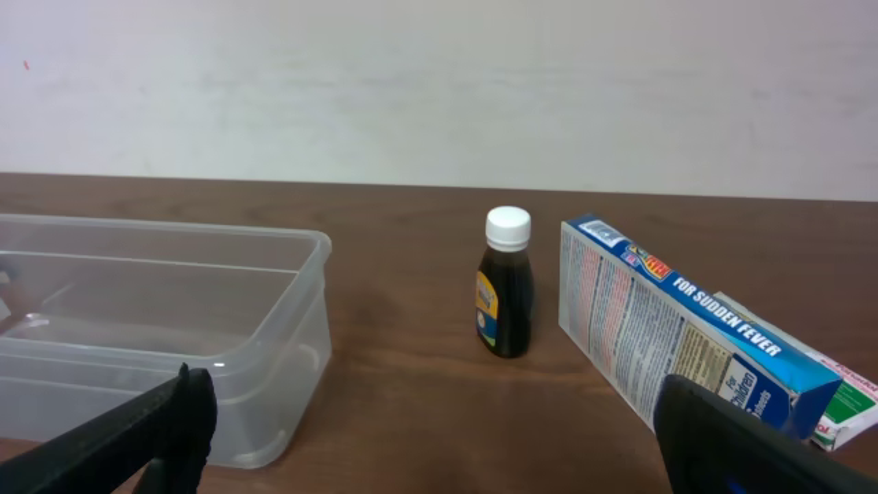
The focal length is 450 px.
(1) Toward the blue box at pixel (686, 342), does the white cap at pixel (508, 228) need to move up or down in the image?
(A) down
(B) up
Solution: (A)
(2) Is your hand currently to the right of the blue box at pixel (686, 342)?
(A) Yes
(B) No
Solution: (B)
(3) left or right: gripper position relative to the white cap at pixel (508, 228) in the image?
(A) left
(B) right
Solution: (A)
